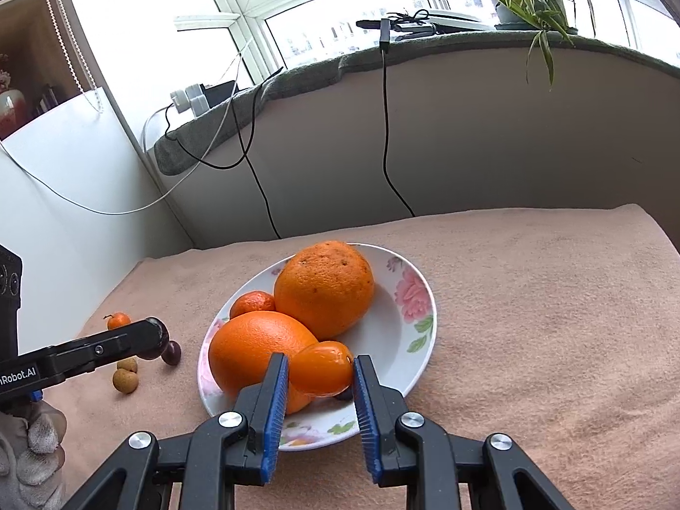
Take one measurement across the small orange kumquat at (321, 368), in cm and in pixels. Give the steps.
Physical span ≈ 2.2 cm
Edges: (321, 342), (321, 396)
Span in the image = 396 − 342 = 54 px
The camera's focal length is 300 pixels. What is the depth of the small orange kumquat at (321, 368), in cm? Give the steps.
Depth = focal length × physical span / span in the image = 300 × 2.2 / 54 = 12.2 cm
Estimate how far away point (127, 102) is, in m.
0.458
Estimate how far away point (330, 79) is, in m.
0.334
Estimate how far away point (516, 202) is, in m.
0.361
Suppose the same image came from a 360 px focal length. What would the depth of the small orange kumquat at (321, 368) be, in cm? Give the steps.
Depth = focal length × physical span / span in the image = 360 × 2.2 / 54 = 14.7 cm
